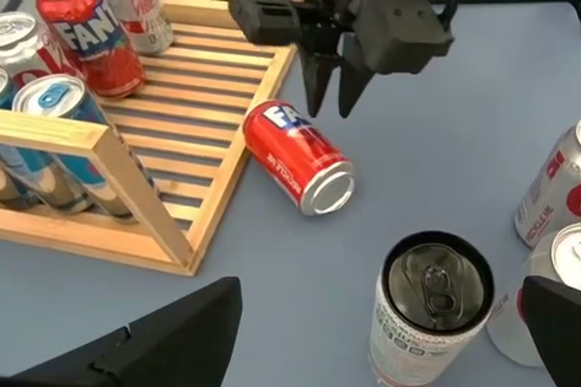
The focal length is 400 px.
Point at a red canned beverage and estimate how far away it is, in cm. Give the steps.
Pixel: (299, 155)
Endpoints: (256, 107), (342, 205)
Apparent size = √((342 - 256)² + (205 - 107)²) = 130 px
True size ≈ 12.4 cm
Depth = focal length × true size / apparent size = 400 × 12.4 / 130 = 38.2 cm
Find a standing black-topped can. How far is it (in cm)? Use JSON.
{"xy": [431, 312], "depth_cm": 19.1}
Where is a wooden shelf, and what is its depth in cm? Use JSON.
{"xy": [59, 128], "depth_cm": 22.7}
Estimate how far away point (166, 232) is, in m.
0.309
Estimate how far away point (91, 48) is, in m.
0.396
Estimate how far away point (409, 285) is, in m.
0.198
